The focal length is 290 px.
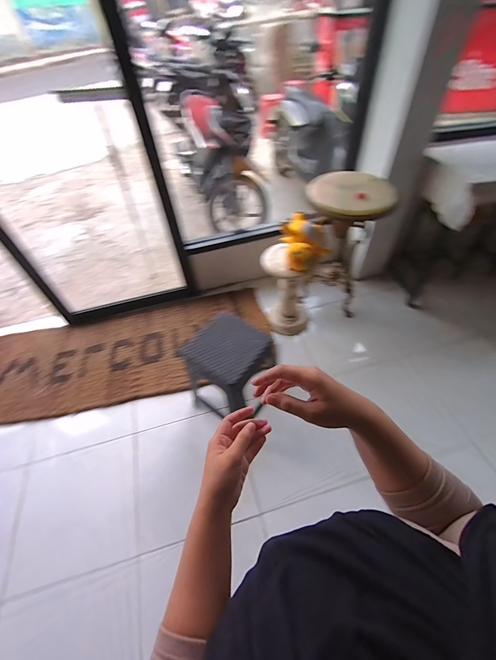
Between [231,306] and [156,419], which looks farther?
[231,306]

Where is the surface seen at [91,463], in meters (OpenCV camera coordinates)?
(-0.724, 0.618, 1.350)

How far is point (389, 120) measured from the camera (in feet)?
4.491

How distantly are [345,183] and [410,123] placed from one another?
405 millimetres

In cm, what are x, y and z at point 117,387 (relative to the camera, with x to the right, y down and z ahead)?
(-70.4, 30.9, 157.8)

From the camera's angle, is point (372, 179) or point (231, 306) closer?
point (372, 179)

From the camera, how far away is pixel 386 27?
123.7 cm

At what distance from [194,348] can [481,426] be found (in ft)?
4.532

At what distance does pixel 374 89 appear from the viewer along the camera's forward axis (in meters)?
1.407

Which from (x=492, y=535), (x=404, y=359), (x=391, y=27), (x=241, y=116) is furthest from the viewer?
(x=241, y=116)

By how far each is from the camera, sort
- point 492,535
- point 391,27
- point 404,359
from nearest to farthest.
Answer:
point 492,535 → point 391,27 → point 404,359

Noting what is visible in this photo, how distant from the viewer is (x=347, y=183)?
4.767ft

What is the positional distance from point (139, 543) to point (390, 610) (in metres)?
1.225

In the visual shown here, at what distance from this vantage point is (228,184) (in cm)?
227.5

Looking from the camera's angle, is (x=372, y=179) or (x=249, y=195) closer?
(x=372, y=179)

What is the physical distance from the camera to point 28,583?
108.5 centimetres

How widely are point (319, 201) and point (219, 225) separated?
1.182 m

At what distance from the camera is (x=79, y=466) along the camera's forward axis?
134.4cm

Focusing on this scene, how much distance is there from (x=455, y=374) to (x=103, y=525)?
74.03 inches

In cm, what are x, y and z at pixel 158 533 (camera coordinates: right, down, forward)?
(-34.9, 79.9, 114.7)

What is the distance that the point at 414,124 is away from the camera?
4.585ft

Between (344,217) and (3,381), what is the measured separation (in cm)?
205.0

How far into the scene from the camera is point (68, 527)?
1.187m
